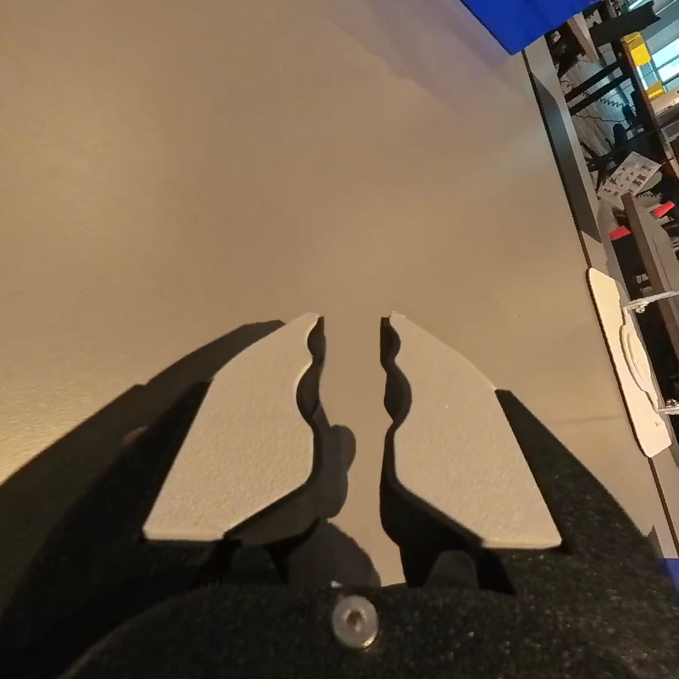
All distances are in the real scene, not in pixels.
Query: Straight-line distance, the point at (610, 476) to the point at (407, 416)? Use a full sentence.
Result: The point at (610, 476) and the point at (407, 416) sit about 0.362 meters from each other.
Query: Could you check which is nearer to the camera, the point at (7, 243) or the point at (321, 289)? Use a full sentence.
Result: Looking at the point at (7, 243) and the point at (321, 289), what sits nearer the lens is the point at (7, 243).
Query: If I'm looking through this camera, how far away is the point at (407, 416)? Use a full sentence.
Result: The point at (407, 416) sits 0.083 meters from the camera.
